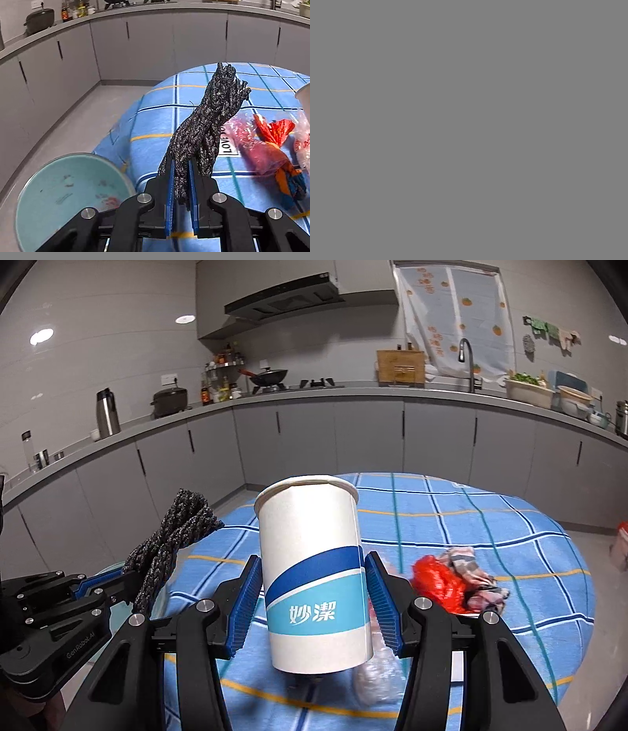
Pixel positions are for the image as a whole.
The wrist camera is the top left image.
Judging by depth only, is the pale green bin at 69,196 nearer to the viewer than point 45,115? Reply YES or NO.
YES
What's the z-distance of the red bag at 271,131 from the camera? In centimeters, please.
~24.3cm
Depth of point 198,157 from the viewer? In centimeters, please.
~11.9cm
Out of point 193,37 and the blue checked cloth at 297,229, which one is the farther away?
Point 193,37
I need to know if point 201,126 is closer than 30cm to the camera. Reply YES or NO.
YES
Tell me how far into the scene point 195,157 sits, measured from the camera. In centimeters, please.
~11.6cm
